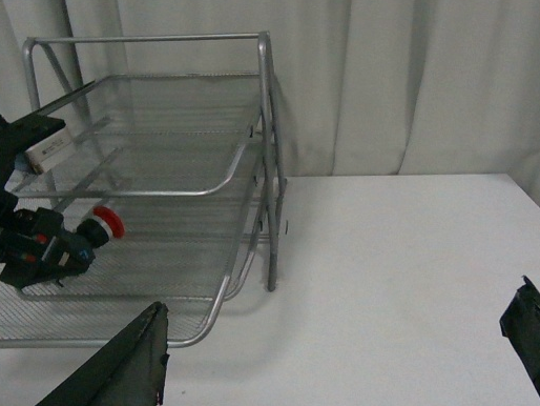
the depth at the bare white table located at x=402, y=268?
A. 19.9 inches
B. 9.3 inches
A
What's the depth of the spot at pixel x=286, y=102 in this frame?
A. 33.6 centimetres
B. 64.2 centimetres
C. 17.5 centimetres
B
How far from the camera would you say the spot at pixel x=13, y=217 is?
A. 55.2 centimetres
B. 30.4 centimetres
B
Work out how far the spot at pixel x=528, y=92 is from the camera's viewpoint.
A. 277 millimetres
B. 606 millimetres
B
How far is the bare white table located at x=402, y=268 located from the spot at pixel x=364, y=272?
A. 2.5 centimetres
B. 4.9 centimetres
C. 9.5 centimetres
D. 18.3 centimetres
B
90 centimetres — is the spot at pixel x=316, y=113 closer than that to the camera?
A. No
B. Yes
B
